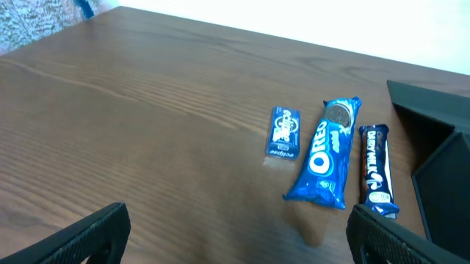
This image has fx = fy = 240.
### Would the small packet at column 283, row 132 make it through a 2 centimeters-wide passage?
No.

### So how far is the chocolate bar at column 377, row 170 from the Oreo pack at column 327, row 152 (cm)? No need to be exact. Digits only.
6

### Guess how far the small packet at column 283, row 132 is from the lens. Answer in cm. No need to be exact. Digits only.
30

